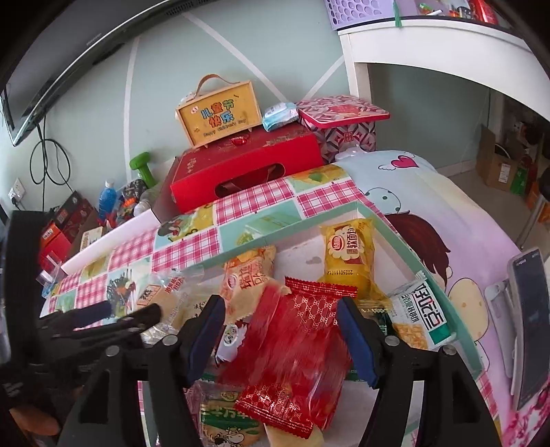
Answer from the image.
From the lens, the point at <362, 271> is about 0.154 metres away.
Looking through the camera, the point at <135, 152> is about 0.528 metres away.
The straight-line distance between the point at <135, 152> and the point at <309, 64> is 0.619 metres.
